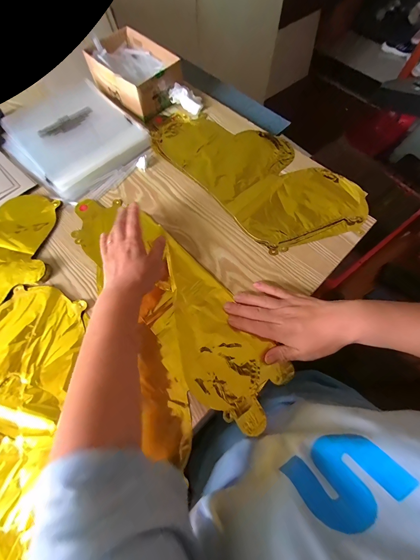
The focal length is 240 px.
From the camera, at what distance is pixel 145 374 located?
346 mm

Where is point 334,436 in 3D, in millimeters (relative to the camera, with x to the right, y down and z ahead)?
(111, 139, 215)

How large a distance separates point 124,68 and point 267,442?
73.3 cm

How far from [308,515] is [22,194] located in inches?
24.30

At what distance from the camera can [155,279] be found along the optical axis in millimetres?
346

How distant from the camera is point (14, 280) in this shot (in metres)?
0.39

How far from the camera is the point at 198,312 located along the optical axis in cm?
36.7

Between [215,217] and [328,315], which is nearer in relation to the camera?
[328,315]

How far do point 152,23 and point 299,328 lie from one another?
1198 mm

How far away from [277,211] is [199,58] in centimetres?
95.1

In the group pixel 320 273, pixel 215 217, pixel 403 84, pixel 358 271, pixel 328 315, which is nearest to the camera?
pixel 328 315

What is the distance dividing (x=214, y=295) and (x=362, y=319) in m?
0.20

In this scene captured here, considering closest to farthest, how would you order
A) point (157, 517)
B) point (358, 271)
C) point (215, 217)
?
point (157, 517) < point (215, 217) < point (358, 271)

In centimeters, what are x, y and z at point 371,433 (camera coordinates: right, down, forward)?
(13.3, 12.7, 20.0)

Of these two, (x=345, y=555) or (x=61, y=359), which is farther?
(x=61, y=359)

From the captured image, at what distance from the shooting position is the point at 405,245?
0.70 m

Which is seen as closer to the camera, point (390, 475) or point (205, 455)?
point (390, 475)

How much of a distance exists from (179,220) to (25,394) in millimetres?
346

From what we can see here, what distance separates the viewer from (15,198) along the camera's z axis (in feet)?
1.50

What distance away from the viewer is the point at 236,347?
1.149 feet

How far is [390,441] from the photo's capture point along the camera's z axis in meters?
0.19

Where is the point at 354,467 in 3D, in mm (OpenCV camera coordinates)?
(113, 147, 191)

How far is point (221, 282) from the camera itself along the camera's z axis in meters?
0.39
